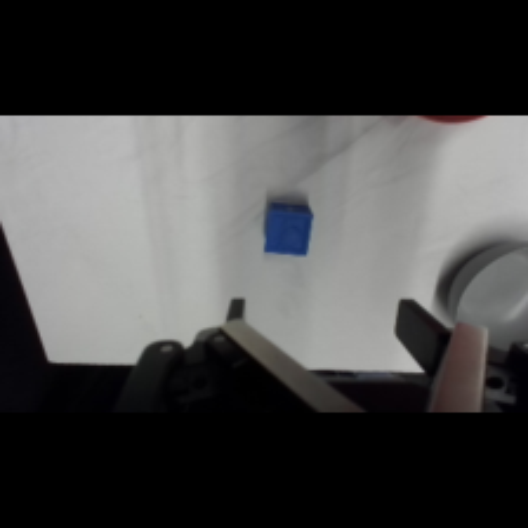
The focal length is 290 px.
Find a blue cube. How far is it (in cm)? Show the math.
Position in the image: (288, 227)
Edges: (285, 252), (291, 205)
Apparent size = sqrt((291 - 285)^2 + (252 - 205)^2) = 47 px
Real size ≈ 6.0 cm
Depth = focal length * real size / apparent size = 290 * 6.0 / 47 = 37.0 cm
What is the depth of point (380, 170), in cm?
37.8
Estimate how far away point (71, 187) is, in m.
0.401
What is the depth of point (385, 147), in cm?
36.7
